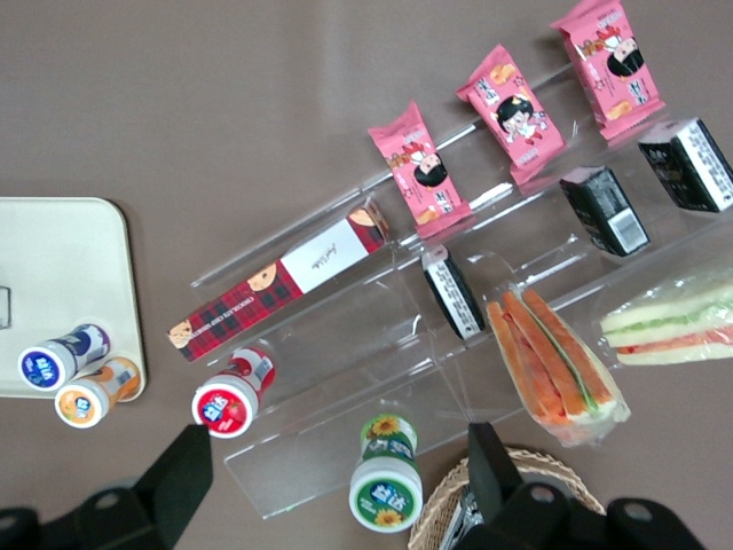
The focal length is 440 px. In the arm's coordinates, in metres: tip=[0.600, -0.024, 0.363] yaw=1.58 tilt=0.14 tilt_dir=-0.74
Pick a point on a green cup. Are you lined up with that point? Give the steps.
Green cup: at (386, 487)
Going straight down, the gripper lands at: (393, 249)
Gap right in the picture ≈ 0.004 m
Gap up in the picture ≈ -0.137 m
Picture right, in the arm's axes = (cos(yaw), sin(yaw)) = (cos(1.58), sin(1.58)) = (-0.009, 1.000)
Picture up, in the arm's axes = (-sin(yaw), cos(yaw)) = (-1.000, -0.009)
Move = gap right × picture right + gap up × picture up = 0.004 × (-0.009, 1.000) + (-0.137) × (-1.000, -0.009) = (0.137, 0.005) m
Target = tip + move = (0.600, -0.024) + (0.137, 0.005) = (0.737, -0.019) m
Distance to move = √(0.137² + 0.005²) = 0.137 m
Lined up (within 0.02 m)? 0.137 ≥ 0.02, so no
